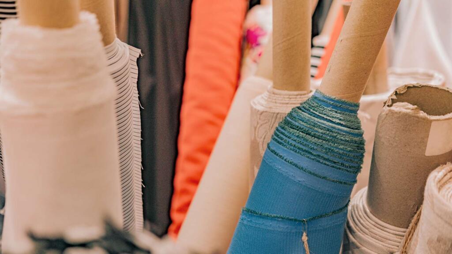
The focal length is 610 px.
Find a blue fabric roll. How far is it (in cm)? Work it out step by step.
Location: (303, 181)
Edges: (269, 252), (343, 100)
Size in pixels = √((343 - 269)² + (252 - 100)²) = 169 px
True size ≈ 20.7 cm
Depth = focal length × true size / size in pixels = 610 × 20.7 / 169 = 74.7 cm
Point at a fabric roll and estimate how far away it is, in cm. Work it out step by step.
Location: (128, 129)
Edges: (121, 41), (134, 230)
Size in pixels = √((134 - 121)² + (230 - 41)²) = 189 px
True size ≈ 21.8 cm
Depth = focal length × true size / size in pixels = 610 × 21.8 / 189 = 70.4 cm
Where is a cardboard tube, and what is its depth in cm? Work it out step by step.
Location: (378, 74)
Edges: (374, 94), (385, 42)
Size in pixels = √((385 - 374)² + (94 - 42)²) = 53 px
True size ≈ 9.8 cm
Depth = focal length × true size / size in pixels = 610 × 9.8 / 53 = 112.8 cm
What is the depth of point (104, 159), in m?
0.59
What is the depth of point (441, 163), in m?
0.76
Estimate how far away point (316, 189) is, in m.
0.73
